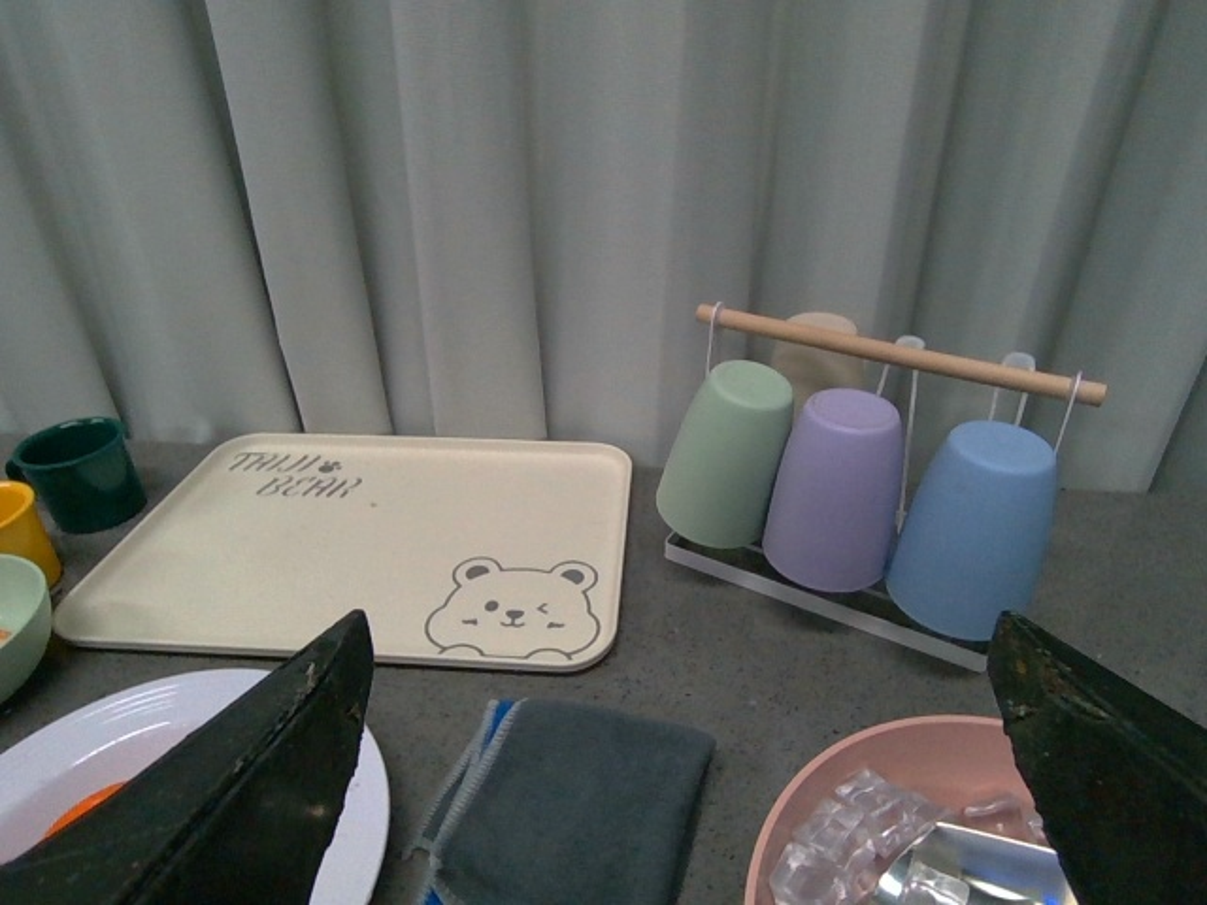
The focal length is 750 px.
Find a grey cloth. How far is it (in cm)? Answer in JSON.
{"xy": [562, 806], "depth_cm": 36.5}
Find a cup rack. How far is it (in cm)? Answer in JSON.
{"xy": [870, 611], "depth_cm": 48.7}
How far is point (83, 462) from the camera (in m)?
0.575
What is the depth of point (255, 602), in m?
0.529
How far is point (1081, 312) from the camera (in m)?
0.618
